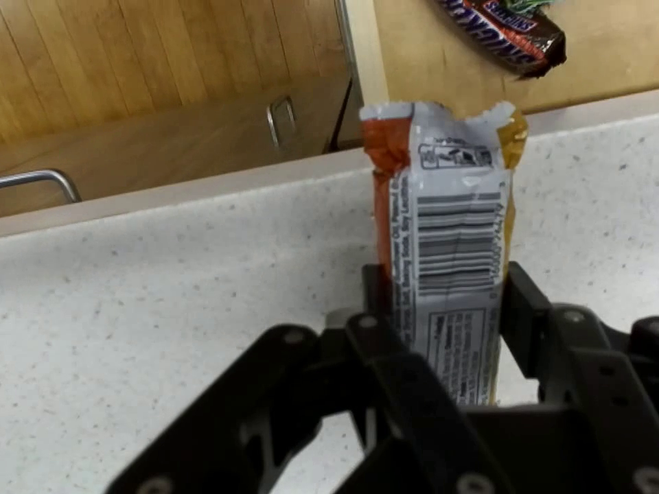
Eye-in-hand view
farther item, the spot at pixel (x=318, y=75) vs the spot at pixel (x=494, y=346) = spot at pixel (x=318, y=75)
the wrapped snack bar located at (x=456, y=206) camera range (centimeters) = 14.0
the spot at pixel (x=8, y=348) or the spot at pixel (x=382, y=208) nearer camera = spot at pixel (x=382, y=208)
